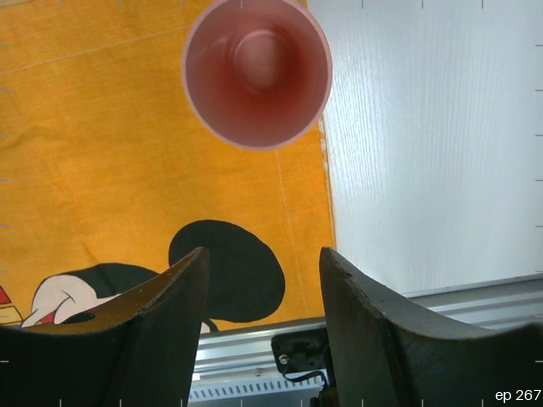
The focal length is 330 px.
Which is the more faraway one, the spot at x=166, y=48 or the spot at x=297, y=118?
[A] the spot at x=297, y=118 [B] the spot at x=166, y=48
[B] the spot at x=166, y=48
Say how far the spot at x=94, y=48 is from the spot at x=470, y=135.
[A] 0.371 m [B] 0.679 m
[A] 0.371 m
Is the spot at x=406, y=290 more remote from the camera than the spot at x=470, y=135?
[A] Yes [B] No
[A] Yes
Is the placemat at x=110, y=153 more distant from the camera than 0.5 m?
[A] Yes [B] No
[B] No
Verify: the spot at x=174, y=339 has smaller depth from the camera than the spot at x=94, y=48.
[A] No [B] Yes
[B] Yes
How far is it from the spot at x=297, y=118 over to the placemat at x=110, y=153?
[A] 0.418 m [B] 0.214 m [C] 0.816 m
[B] 0.214 m
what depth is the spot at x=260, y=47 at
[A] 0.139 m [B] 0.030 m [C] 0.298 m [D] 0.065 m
[C] 0.298 m
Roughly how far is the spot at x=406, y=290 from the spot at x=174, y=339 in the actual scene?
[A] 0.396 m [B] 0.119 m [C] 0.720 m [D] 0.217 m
[A] 0.396 m
